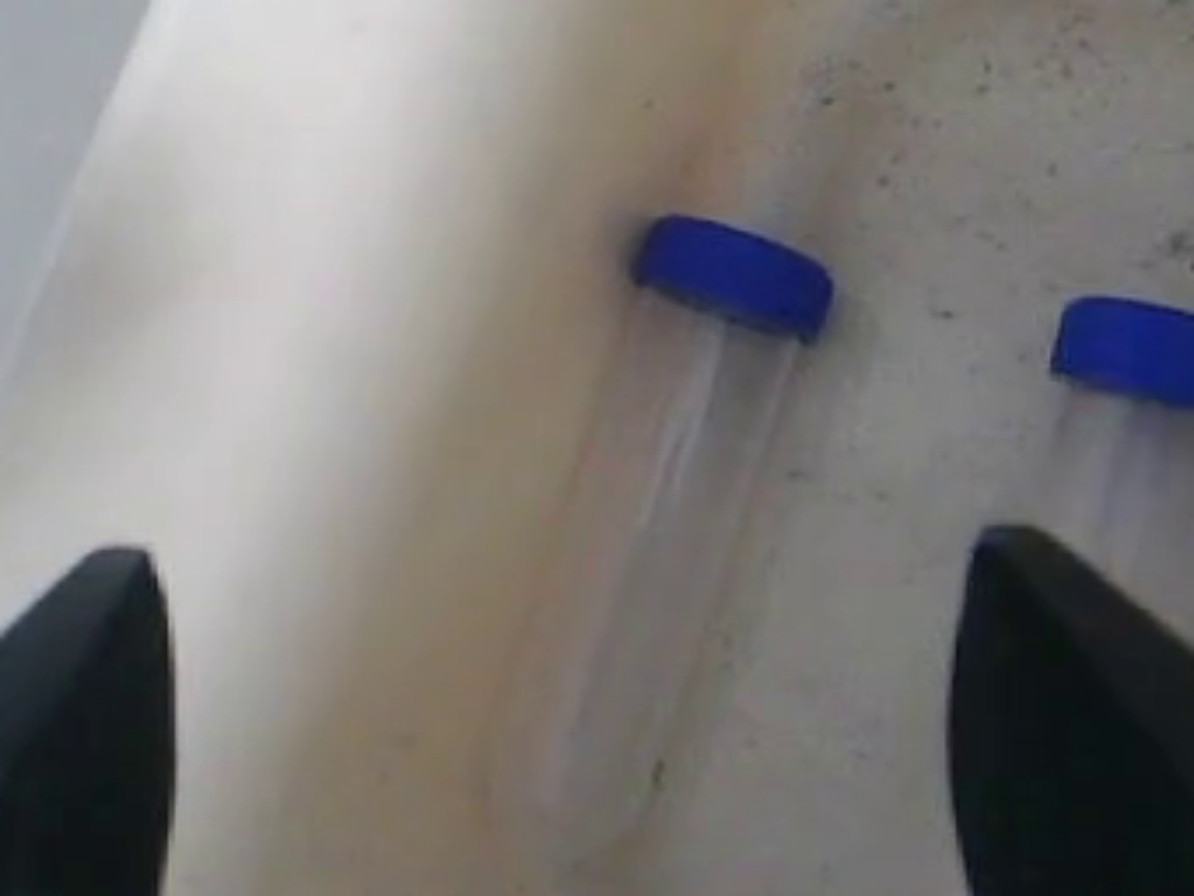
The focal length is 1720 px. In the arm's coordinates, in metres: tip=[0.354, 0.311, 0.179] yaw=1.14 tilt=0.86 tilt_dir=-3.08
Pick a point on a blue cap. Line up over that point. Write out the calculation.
Blue cap: pixel (1122, 344)
Spot straight below the gripper: (1068, 786)
Offset right in the picture ≈ 0.019 m
Offset up in the picture ≈ 0.060 m
Picture right, in the arm's axes = (cos(yaw), sin(yaw)) = (cos(1.14), sin(1.14)) = (0.418, 0.909)
Picture up, in the arm's axes = (-sin(yaw), cos(yaw)) = (-0.909, 0.418)
Move = offset right · picture right + offset up · picture up = 0.019 · (0.418, 0.909) + 0.060 · (-0.909, 0.418) = (-0.047, 0.042) m
New position = tip + move = (0.354, 0.311) + (-0.047, 0.042) = (0.307, 0.353) m
Distance to move = √((-0.047)² + 0.042²) = 0.063 m
Already lined up (within 0.02 m)? 0.063 ≥ 0.02, so no
